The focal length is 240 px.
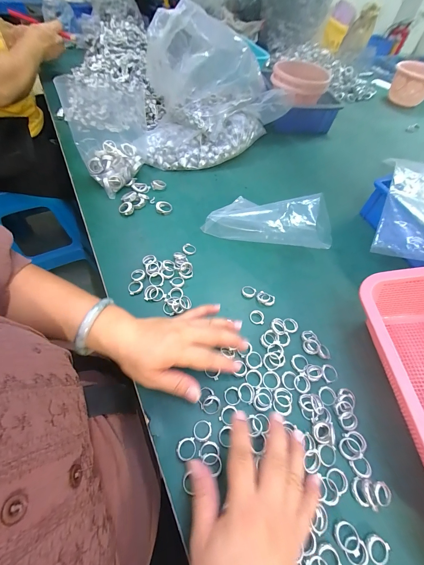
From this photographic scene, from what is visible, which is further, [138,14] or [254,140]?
[138,14]

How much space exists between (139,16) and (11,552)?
136.4 centimetres

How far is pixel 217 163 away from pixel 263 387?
1.548 ft

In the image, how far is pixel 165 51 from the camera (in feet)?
1.620

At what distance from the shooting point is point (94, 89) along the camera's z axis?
1.874ft

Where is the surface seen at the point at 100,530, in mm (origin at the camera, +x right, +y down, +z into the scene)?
(-78, 175, 167)

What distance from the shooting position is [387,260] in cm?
38.3

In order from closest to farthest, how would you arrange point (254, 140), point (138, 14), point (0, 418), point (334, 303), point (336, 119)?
point (0, 418) < point (334, 303) < point (254, 140) < point (336, 119) < point (138, 14)

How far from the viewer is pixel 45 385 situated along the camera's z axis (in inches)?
6.97

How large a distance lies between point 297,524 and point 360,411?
0.147 meters

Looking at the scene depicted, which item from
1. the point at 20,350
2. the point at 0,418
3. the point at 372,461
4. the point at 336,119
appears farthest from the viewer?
the point at 336,119

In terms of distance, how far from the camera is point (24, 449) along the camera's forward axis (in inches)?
5.82

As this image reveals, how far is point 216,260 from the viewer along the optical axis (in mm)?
400

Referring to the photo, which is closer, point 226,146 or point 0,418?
point 0,418

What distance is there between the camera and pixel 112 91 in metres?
0.569

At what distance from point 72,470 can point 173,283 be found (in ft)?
0.778

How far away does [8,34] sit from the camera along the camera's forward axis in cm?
65.0

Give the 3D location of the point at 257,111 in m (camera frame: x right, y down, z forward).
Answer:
(0.107, -0.401, 0.555)

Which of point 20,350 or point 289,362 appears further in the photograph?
point 289,362

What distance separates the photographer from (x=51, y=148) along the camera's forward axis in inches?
29.54

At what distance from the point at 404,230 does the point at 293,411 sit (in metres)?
0.341

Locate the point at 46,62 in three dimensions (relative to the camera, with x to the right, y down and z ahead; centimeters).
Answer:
(-48.1, -63.8, 68.7)

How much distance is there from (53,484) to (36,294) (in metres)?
0.185
